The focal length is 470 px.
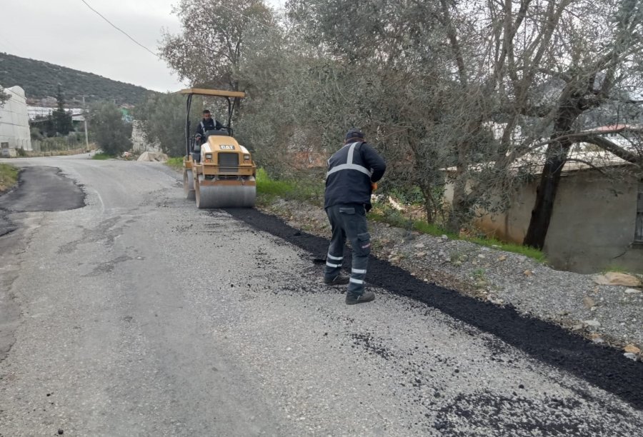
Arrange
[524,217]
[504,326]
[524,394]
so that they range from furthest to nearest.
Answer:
1. [524,217]
2. [504,326]
3. [524,394]

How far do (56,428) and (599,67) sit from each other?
661cm

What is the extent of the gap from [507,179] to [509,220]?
450cm

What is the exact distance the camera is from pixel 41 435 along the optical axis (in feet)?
9.21

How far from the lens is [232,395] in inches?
128

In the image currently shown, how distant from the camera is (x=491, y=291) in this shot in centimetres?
550

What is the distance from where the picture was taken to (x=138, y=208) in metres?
11.0

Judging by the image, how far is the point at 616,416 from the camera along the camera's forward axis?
3.07 metres

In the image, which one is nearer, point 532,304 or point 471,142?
point 532,304

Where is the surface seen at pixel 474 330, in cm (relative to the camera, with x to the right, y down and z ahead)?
(145, 106, 441)

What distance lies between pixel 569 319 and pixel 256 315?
10.3ft

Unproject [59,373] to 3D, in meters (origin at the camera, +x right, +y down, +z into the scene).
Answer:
(-1.97, 1.17, 3.52)

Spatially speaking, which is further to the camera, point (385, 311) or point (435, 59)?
point (435, 59)

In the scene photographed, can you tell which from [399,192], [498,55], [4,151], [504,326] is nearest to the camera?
[504,326]

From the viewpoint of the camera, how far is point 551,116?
624 cm

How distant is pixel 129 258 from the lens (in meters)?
6.69

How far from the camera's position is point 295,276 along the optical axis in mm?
6055

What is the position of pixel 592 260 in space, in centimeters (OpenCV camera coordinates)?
(580, 89, 998)

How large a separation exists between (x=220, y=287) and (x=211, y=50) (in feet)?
54.8

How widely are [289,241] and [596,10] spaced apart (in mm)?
5532

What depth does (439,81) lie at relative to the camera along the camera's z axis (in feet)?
22.2

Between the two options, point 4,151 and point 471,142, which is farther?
point 4,151

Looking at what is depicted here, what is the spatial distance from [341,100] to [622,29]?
3795 millimetres
